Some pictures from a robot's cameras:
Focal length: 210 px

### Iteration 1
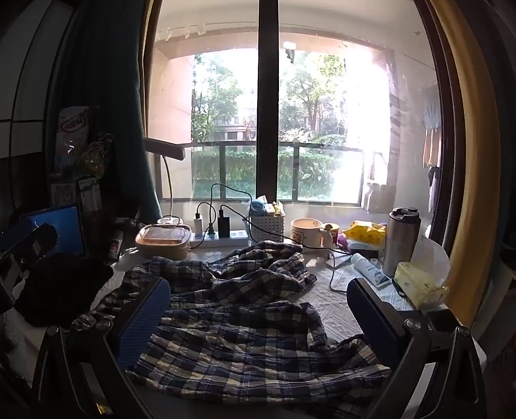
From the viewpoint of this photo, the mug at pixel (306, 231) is 587 millimetres away.
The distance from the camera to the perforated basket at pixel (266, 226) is 591 millimetres.
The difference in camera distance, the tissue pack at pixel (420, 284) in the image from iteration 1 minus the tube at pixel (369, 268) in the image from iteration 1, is -142 millimetres.

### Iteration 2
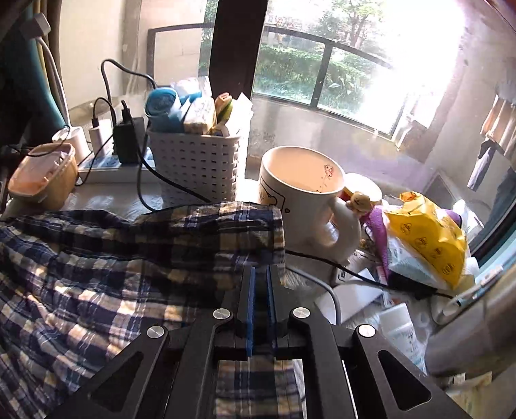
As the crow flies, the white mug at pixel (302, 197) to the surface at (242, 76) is 195 millimetres.
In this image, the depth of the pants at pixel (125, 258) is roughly 186 millimetres.
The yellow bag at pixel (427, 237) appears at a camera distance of 191 millimetres.
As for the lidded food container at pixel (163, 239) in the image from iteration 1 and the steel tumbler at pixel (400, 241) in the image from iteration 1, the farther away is the lidded food container.

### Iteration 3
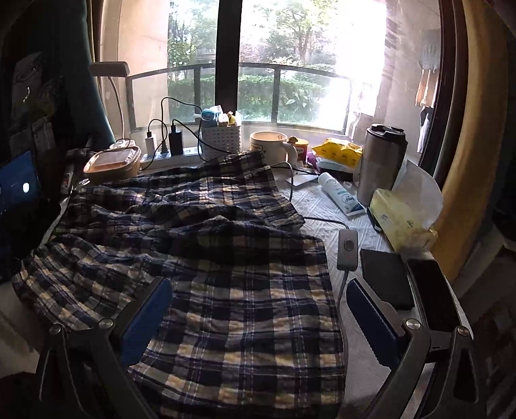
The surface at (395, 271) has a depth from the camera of 250 millimetres.
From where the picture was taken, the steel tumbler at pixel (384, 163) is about 337 millimetres away.

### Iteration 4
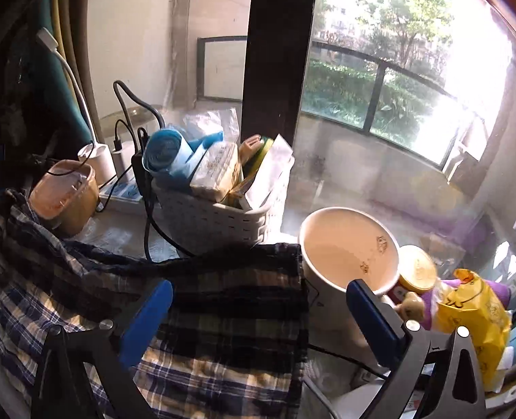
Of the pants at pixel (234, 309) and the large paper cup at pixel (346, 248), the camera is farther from the large paper cup.
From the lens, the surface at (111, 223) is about 264 millimetres away.

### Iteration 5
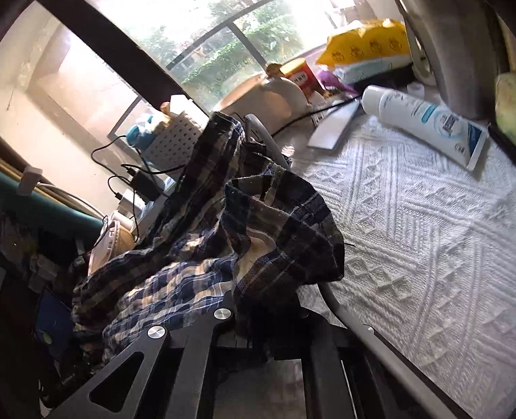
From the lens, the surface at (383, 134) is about 163 millimetres away.
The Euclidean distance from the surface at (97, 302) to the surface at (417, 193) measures 425 millimetres.
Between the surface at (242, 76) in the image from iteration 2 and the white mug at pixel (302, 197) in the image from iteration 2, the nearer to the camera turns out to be the white mug at pixel (302, 197) in the image from iteration 2.

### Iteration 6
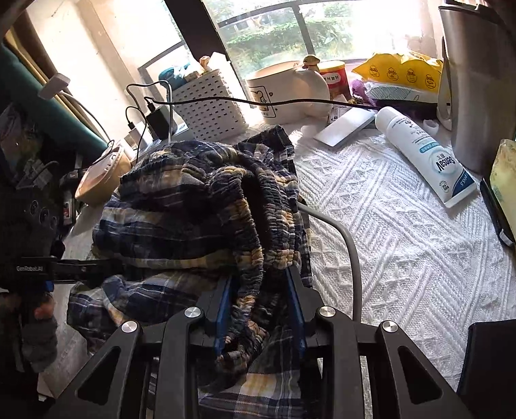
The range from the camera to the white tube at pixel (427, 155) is 131 millimetres.
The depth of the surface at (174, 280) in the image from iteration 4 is 169 millimetres.
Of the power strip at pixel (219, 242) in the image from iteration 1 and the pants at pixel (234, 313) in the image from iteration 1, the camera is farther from the power strip.
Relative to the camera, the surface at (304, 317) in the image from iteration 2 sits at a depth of 72 millimetres.
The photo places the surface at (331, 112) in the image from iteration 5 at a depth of 214 millimetres.
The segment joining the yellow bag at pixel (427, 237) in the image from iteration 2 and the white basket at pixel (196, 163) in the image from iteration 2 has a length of 280 millimetres.
